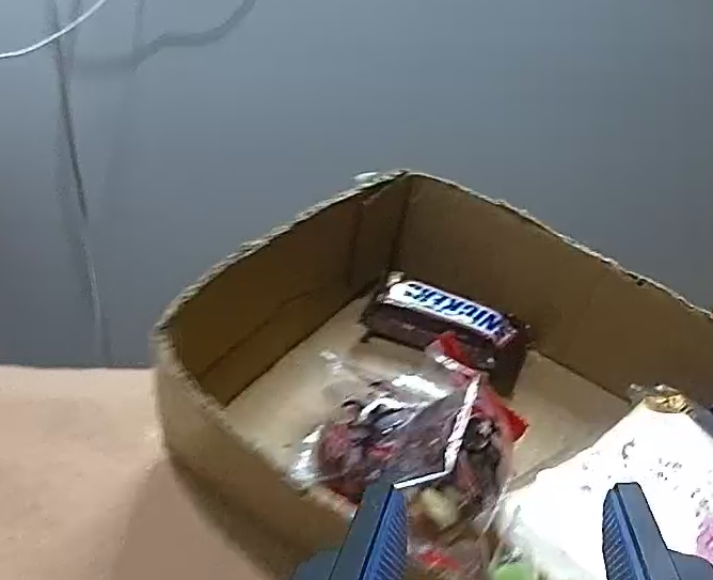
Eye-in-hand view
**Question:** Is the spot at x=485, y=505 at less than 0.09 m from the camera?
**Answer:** No.

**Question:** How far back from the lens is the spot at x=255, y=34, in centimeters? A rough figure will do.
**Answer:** 57 cm.

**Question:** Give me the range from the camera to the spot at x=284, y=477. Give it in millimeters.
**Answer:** 172 mm.

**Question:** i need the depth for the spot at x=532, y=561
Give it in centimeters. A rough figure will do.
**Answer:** 18 cm.

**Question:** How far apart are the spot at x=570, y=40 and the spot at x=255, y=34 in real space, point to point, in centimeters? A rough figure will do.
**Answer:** 30 cm.

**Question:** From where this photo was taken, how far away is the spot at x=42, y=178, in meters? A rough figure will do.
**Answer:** 0.64 m.

